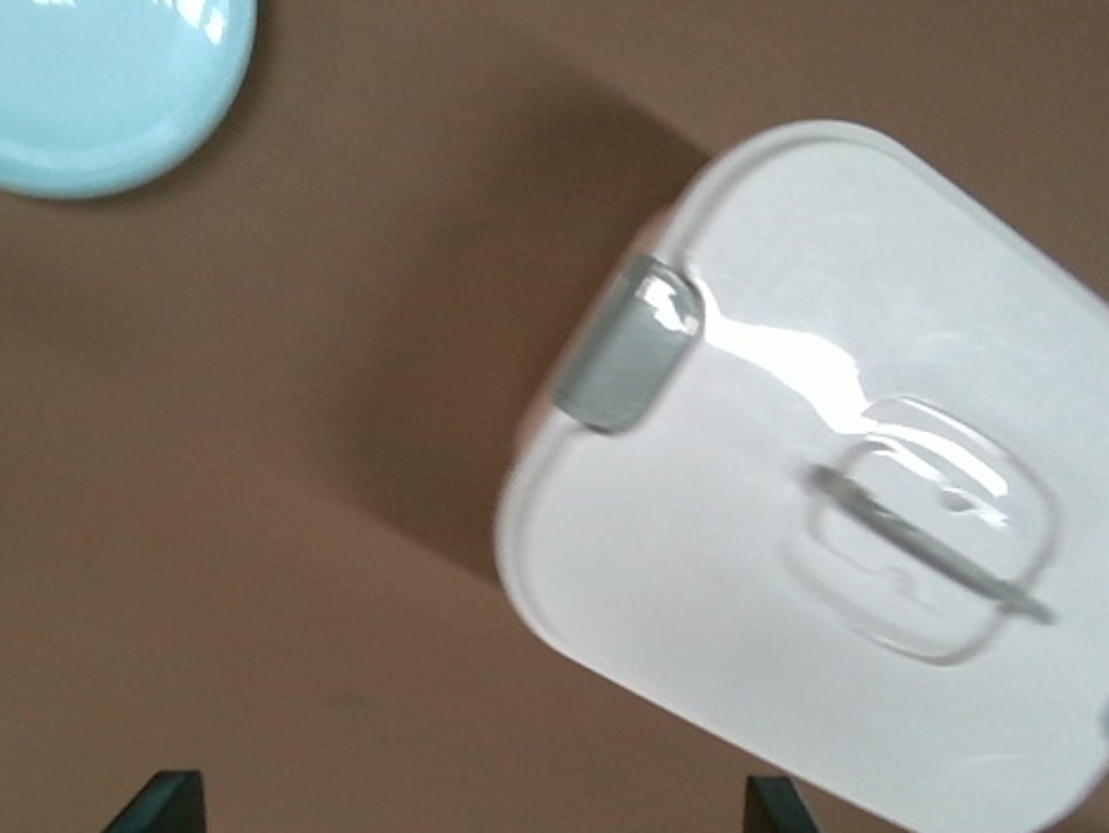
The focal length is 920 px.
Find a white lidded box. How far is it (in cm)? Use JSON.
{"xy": [900, 492], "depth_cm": 37.4}
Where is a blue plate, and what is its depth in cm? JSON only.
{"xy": [17, 20], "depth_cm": 40.8}
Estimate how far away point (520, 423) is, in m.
0.501
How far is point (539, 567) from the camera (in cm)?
35.8
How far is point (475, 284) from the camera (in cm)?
47.7
